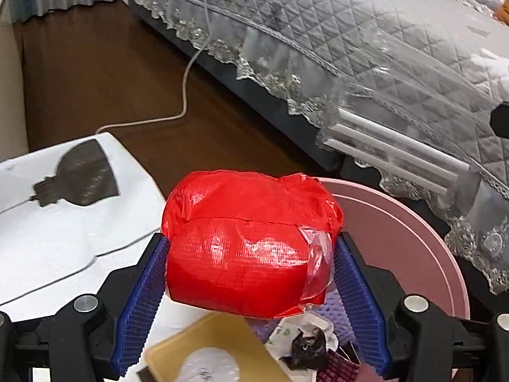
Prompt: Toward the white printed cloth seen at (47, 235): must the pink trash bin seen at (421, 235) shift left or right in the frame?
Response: Left

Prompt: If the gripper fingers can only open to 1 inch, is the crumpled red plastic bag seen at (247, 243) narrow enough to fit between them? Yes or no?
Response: No

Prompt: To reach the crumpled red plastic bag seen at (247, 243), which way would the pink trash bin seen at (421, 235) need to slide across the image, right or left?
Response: Left

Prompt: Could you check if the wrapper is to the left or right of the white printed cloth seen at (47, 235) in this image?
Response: Right

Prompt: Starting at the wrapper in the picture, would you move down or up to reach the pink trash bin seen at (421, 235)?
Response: Down

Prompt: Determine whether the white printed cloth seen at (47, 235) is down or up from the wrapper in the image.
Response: Down

